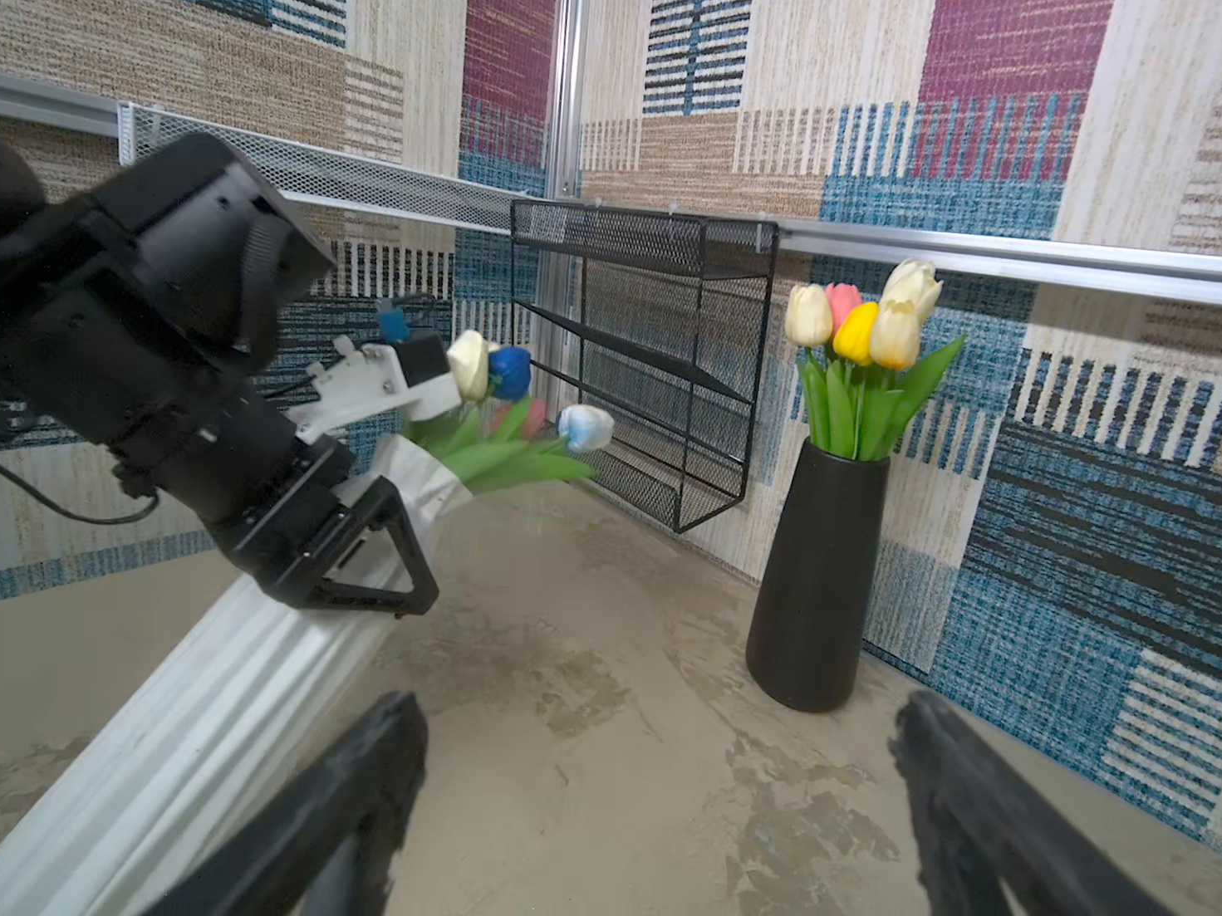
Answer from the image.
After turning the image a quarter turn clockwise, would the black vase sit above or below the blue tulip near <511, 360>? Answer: Below.
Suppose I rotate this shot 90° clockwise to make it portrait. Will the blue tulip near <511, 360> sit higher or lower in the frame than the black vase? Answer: Higher.
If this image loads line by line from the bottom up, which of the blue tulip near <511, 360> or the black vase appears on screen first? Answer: The black vase.
